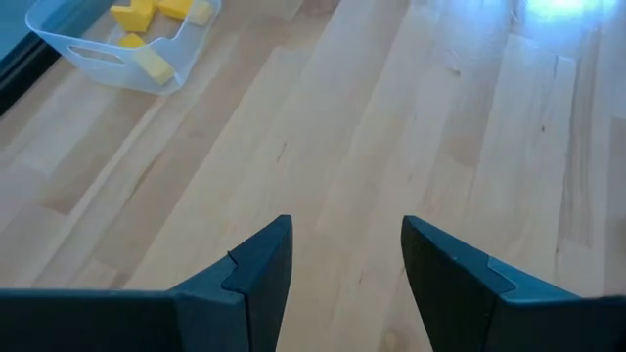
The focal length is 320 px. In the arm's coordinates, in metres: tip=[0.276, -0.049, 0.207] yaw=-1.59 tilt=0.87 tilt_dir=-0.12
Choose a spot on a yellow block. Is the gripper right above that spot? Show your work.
Yellow block: at (157, 67)
Where the gripper would land: (302, 310)
Error right in the picture ≈ -0.163 m
Error up in the picture ≈ 0.232 m
Picture right, in the arm's axes = (cos(yaw), sin(yaw)) = (cos(-1.59), sin(-1.59)) = (-0.019, -1.000)
Picture up, in the arm's axes = (-sin(yaw), cos(yaw)) = (1.000, -0.019)
Move = error right * picture right + error up * picture up = -0.163 * (-0.019, -1.000) + 0.232 * (1.000, -0.019) = (0.235, 0.159) m
New position = tip + move = (0.276, -0.049) + (0.235, 0.159) = (0.511, 0.110) m
Length of the move = sqrt(0.235^2 + 0.159^2) = 0.284 m
Lined up (within 0.02 m)? 0.284 >= 0.02, so no
